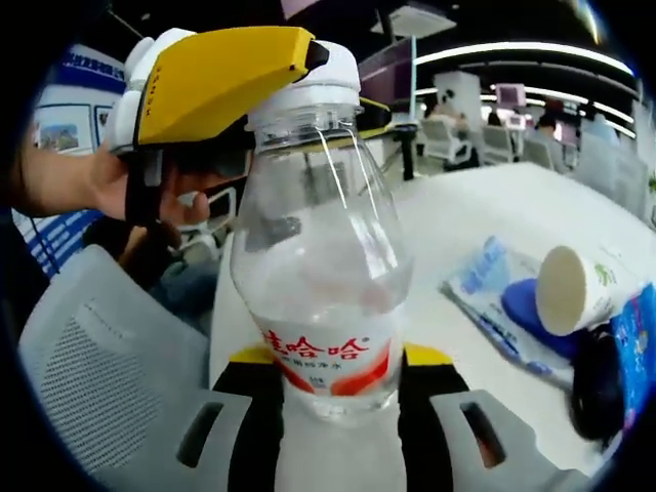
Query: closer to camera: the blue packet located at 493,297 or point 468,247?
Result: The blue packet located at 493,297.
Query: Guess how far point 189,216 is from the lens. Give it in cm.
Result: About 12.2 cm.
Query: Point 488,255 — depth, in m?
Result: About 0.195 m.
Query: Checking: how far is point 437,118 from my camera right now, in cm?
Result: About 204.4 cm.
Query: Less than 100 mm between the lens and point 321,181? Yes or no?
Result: Yes.
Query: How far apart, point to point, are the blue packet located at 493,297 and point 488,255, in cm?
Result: About 5.2 cm.
